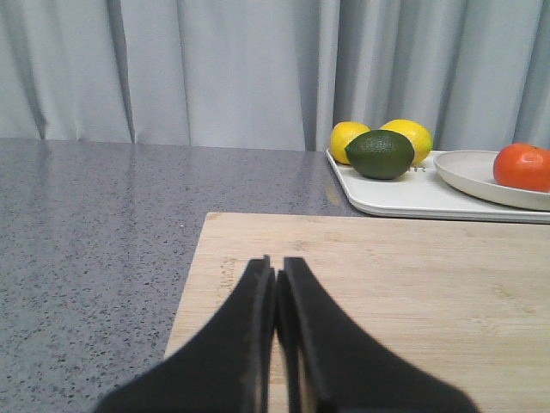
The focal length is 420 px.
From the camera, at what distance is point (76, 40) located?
0.61 meters

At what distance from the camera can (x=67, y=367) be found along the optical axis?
218 mm

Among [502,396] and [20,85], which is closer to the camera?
[502,396]

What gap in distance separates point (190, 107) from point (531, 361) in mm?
565

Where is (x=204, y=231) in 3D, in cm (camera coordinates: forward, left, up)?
(34.3, 5.8, -3.6)

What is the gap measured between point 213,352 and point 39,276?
10.91 inches

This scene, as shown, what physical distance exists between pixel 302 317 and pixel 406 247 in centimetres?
27.2

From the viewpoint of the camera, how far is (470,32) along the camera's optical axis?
0.69m

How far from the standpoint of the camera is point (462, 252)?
336 mm

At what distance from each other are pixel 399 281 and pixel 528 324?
77 mm

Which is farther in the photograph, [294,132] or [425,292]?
[294,132]

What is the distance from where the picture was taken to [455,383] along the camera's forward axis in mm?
203

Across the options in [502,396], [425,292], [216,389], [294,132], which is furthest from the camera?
[294,132]

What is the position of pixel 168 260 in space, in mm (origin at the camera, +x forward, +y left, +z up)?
(329, 84, -57)

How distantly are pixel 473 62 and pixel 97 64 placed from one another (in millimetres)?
593

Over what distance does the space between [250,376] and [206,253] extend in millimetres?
249

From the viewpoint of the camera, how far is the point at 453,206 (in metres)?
0.47

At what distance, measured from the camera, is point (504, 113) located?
2.319 ft

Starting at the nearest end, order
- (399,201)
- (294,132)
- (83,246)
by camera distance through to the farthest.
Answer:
(83,246) < (399,201) < (294,132)

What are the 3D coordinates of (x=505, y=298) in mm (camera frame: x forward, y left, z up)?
(276, -149, -72)

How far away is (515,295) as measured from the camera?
0.28 metres

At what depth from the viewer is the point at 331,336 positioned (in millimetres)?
77

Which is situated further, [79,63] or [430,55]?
[430,55]
